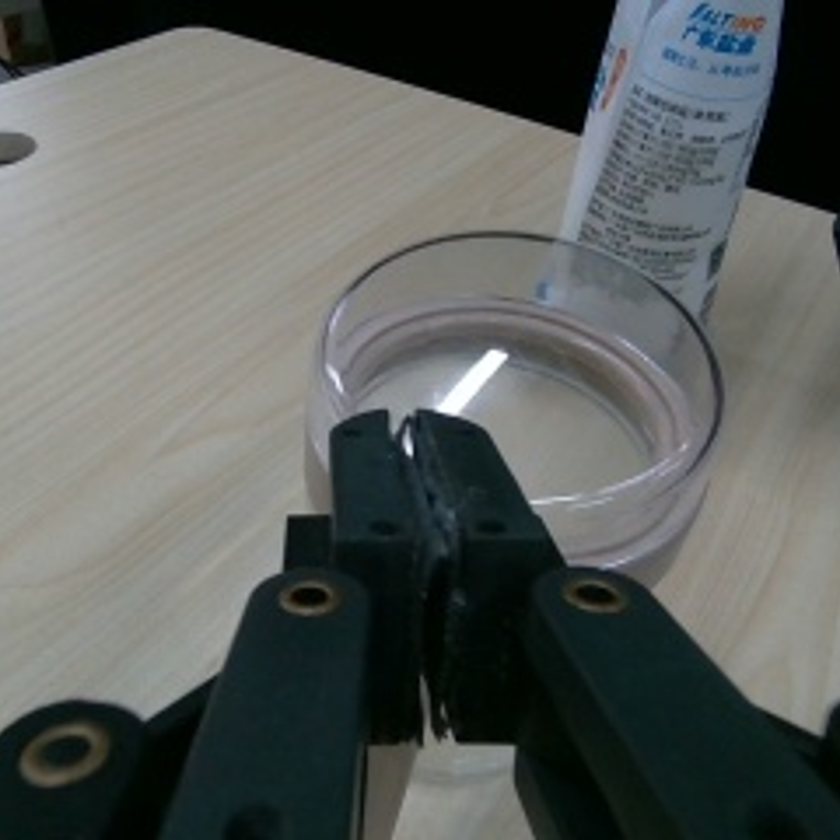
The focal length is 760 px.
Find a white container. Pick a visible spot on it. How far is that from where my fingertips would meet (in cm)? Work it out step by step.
Where the fingertips would meet: pixel (412, 463), depth ≈ 11.2 cm
White container: pixel (680, 96), depth ≈ 21.4 cm
Ahead = object depth − fingertip depth = 21.4 − 11.2 = 10.2 cm
Right of the fingertips ≈ 8.6 cm
Down from the fingertips ≈ -9.8 cm
Straight-line distance = √(ahead² + right² + down²) = √(10.2² + 8.6² + (-9.8)²) = 16.6 cm
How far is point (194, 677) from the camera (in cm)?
20.4
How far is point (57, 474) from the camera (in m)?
0.255
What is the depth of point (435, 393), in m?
0.170
